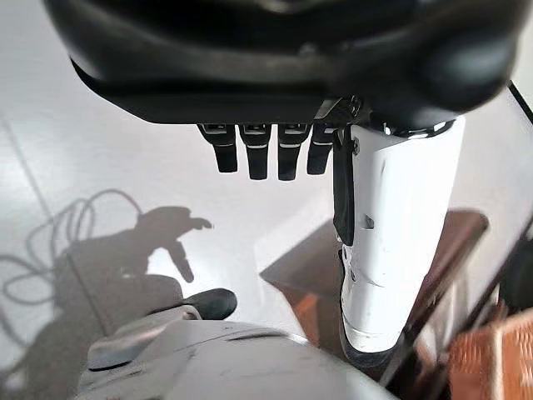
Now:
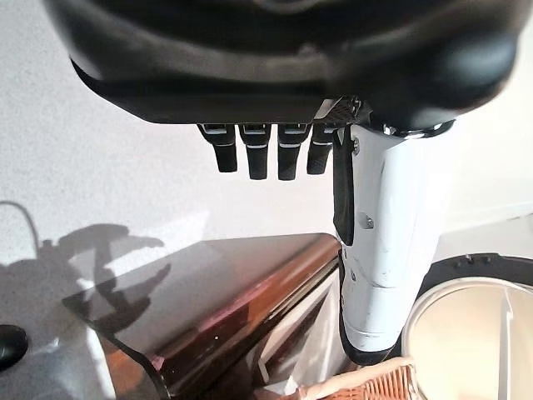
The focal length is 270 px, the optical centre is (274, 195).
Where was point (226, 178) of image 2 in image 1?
hidden
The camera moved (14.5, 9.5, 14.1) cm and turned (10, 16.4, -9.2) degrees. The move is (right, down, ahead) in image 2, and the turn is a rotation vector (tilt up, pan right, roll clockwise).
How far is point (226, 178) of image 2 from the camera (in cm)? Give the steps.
Same point in image 1: hidden, so can't triangulate
Depth ≈ 79.8 cm
